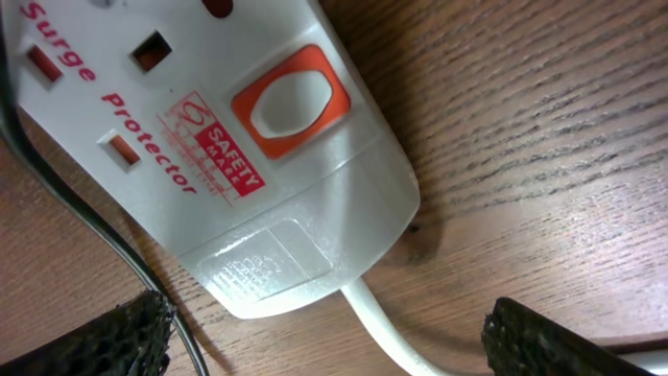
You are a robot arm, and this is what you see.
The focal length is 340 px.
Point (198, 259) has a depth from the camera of 9.1 cm.
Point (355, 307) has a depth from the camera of 10.9 cm.
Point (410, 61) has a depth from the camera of 9.0 cm.
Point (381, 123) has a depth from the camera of 8.2 cm.
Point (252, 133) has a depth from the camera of 7.5 cm.
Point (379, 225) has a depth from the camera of 8.7 cm.
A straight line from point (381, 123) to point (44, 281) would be 16.0 cm long.
